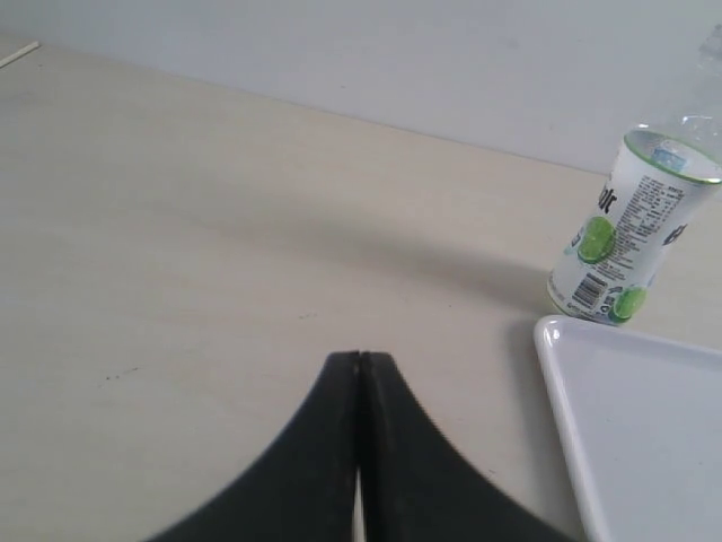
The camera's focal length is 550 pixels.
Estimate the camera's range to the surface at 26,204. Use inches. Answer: 15.6
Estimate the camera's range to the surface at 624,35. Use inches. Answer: 23.0
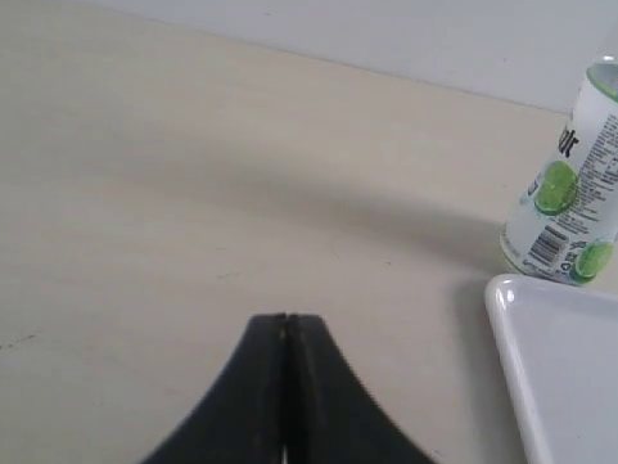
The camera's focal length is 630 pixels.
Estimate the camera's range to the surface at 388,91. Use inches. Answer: 24.8
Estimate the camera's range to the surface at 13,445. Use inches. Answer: 10.5
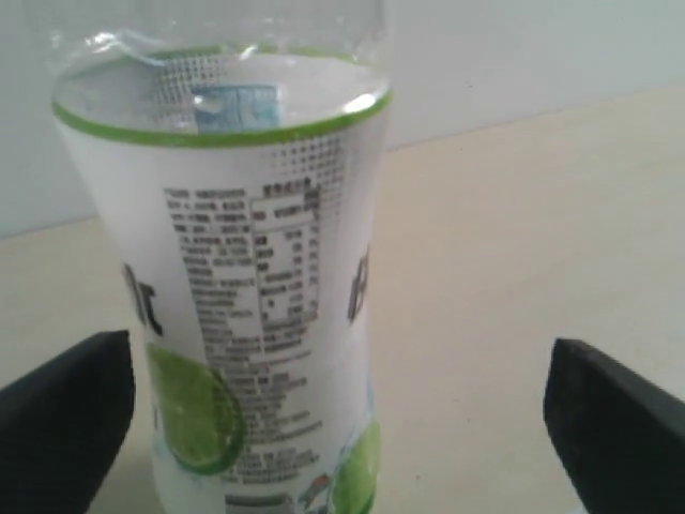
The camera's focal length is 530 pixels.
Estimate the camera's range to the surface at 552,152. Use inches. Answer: 17.9
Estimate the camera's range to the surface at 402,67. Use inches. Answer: 16.6
